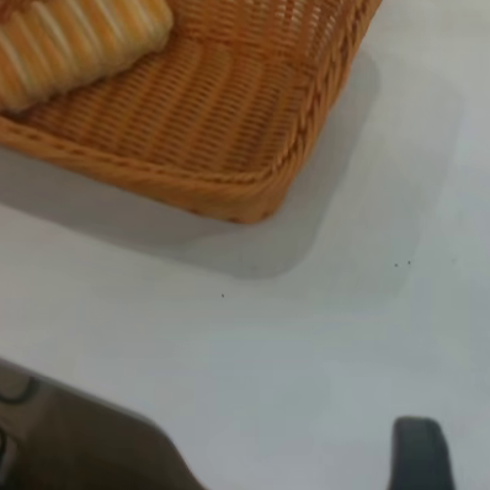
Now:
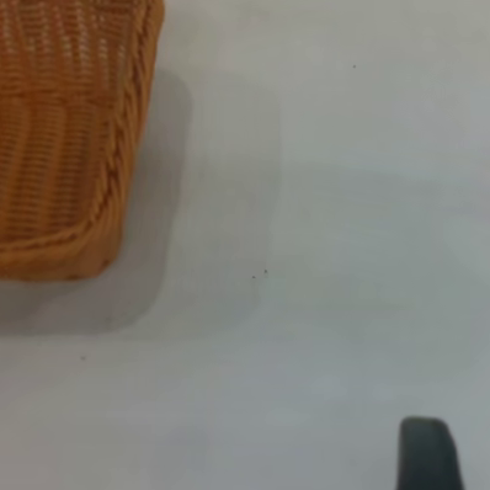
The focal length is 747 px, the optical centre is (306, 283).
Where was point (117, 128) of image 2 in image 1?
[316, 91]
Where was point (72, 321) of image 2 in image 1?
[221, 260]
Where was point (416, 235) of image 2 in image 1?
out of view
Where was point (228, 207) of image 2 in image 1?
[390, 193]
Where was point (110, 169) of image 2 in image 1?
[300, 127]
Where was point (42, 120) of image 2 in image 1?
[241, 70]
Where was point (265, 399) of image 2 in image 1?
[379, 382]
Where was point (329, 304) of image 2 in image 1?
[464, 310]
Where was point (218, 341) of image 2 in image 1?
[349, 316]
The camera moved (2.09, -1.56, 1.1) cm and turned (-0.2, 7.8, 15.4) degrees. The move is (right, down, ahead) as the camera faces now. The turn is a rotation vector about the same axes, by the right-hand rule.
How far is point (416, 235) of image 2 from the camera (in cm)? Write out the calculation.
In image 1: out of view, so can't triangulate
Depth by eye: about 47.2 cm
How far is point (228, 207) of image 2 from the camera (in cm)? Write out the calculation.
In image 1: (390, 193)
Lens distortion: small
Without the rotation = (390, 193) rotated by (0.2, -7.8, -15.4) degrees = (262, 185)
Disparity in x = 262 - 228 = 34 px
Pixels from centre = 262 - 306 = -44 px
Depth = (focal length * move right - pixels from centre * move ahead) / disparity = (747 * 2.09 - (-44) * 1.1) / 34 = (1561.23 - (-48.4)) / 34 = 1609.63 / 34 = 47.3 cm
